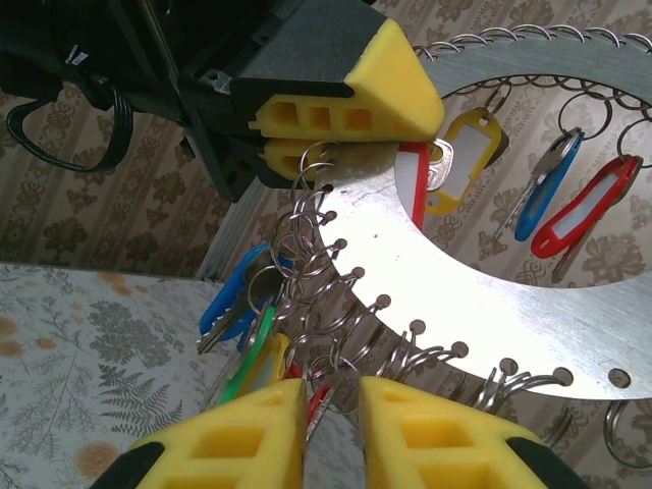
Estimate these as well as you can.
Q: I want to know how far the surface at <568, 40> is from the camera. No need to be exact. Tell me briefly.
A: Around 15 cm.
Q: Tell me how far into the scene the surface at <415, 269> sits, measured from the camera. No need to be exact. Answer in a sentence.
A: It's about 11 cm away.
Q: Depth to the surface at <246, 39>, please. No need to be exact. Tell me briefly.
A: Maybe 14 cm.
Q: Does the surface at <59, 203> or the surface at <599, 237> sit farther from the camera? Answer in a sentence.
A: The surface at <59, 203>, it's more distant.
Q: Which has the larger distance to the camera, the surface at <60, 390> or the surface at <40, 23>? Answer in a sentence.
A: The surface at <60, 390> is more distant.
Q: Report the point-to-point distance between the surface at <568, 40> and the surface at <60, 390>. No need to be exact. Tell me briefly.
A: About 53 cm.
